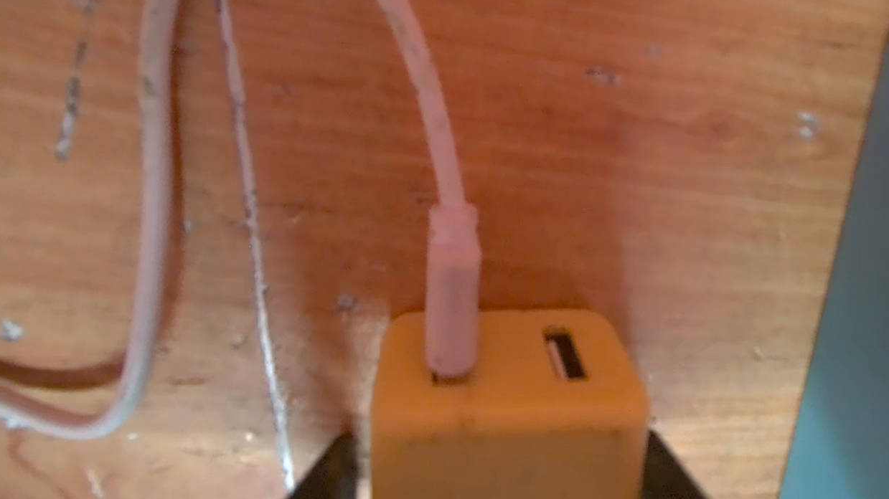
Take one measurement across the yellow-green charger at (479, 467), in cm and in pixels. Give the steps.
True span: about 4.0 cm
Endpoints: (368, 467), (643, 467)
Apparent span = 643 - 368 = 275 px
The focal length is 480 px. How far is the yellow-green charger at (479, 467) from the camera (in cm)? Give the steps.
Distance from the camera = focal length * true span / apparent span = 480 * 4.0 / 275 = 7.0 cm
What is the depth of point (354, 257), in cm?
8.2
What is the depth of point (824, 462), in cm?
9.7
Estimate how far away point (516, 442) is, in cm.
6.7
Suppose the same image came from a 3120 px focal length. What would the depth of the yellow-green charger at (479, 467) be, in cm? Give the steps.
Distance from the camera = focal length * true span / apparent span = 3120 * 4.0 / 275 = 45.4 cm
